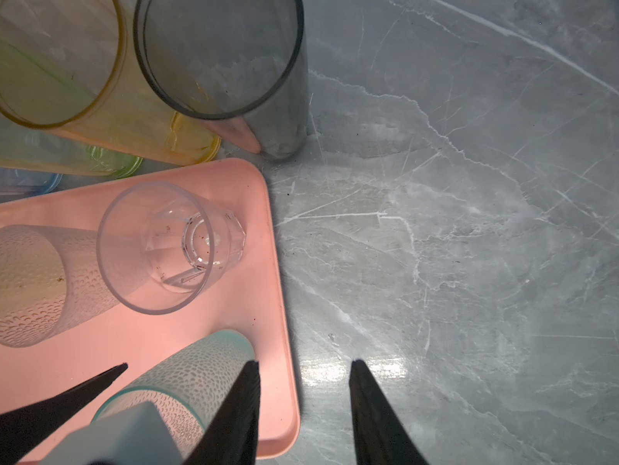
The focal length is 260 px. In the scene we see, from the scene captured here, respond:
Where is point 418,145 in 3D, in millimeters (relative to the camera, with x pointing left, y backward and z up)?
(-104, -247, 78)

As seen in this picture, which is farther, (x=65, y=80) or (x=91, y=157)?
(x=91, y=157)

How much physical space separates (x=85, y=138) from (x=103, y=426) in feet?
0.475

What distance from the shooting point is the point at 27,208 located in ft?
0.931

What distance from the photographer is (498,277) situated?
0.241m

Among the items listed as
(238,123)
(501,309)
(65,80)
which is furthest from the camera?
(501,309)

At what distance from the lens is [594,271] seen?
0.764 feet

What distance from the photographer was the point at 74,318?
185 mm

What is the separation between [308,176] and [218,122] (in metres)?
0.139

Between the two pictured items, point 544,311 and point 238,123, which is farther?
point 544,311

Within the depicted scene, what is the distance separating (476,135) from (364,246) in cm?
14.2

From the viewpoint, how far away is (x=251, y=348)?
10.10 inches

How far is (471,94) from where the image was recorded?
241 mm

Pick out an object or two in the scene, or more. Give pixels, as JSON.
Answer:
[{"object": "dimpled clear tumbler", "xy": [19, 286]}, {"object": "smooth clear glass", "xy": [156, 245]}]

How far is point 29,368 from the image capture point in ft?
0.944

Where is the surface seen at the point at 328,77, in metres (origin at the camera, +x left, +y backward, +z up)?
(-0.019, -0.254, 0.143)

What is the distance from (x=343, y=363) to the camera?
25.7 cm

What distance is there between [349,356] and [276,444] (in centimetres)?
10.7
